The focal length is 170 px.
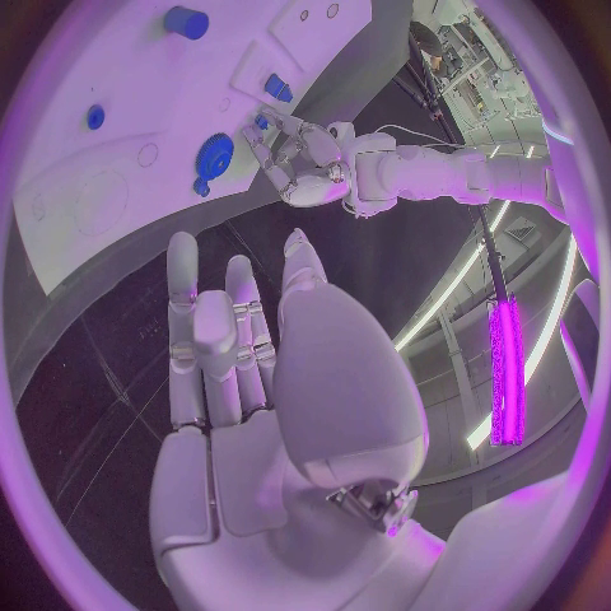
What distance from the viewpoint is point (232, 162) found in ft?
0.776

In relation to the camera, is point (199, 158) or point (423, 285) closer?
point (199, 158)

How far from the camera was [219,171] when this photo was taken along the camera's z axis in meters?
0.203

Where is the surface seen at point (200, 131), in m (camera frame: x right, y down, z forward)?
(-0.118, -0.166, 0.143)

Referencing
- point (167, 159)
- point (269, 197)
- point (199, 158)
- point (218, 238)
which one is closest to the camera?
point (167, 159)

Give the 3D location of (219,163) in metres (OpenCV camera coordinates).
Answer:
(-0.112, -0.159, 0.192)

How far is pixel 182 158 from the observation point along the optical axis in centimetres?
15.1

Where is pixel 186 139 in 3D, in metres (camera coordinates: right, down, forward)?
(-0.130, -0.153, 0.135)

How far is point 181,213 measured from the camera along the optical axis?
0.728 feet

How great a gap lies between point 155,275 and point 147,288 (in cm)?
6.1

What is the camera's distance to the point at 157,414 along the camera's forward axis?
0.456 metres

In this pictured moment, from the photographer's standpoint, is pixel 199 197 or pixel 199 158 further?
pixel 199 197

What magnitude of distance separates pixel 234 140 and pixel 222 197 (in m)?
0.116

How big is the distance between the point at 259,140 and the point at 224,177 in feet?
0.296

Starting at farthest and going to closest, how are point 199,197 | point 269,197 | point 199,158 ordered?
point 269,197, point 199,197, point 199,158

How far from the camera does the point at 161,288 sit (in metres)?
0.583

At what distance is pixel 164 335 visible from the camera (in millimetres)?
555

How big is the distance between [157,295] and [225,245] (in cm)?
41.2

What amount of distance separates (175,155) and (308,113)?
11.77 inches

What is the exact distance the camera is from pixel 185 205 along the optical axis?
0.711ft

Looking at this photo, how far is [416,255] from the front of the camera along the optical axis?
2.782 ft

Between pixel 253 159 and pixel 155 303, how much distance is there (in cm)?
61.2

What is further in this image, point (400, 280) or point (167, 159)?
point (400, 280)
